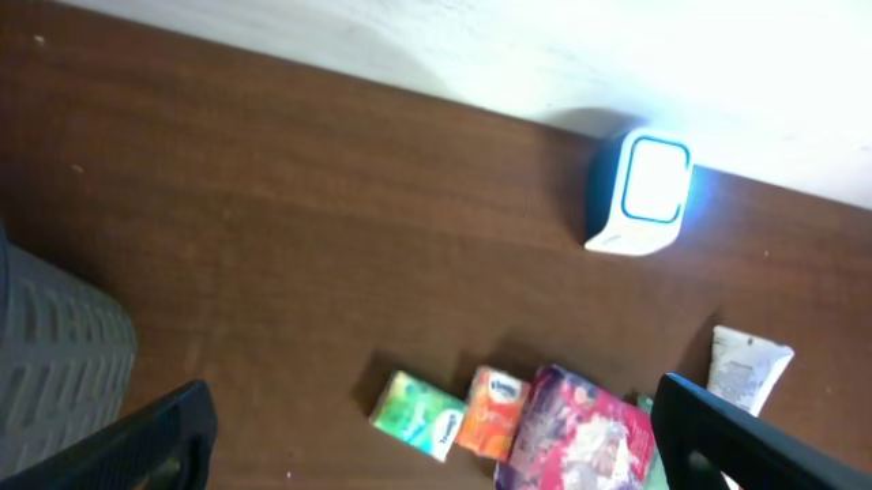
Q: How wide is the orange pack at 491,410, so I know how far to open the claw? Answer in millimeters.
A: About 50 millimeters.
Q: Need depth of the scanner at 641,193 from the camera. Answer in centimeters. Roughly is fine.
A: About 46 centimeters.
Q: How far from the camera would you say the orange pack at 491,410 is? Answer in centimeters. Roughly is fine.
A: I'd estimate 42 centimeters.
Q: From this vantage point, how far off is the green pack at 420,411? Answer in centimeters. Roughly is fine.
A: Approximately 39 centimeters.
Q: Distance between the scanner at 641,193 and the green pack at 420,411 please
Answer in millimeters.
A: About 309 millimeters, straight-line.
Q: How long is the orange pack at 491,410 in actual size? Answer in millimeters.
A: Approximately 78 millimeters.
